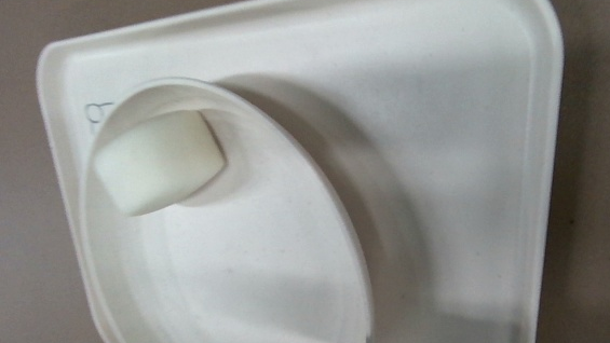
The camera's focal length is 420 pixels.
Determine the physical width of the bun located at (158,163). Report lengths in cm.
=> About 4.1 centimeters
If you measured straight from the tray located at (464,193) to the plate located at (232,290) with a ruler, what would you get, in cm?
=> About 15.0 centimeters
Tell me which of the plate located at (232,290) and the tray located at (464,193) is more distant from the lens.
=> The plate
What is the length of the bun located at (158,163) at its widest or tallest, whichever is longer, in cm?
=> About 5.9 centimeters
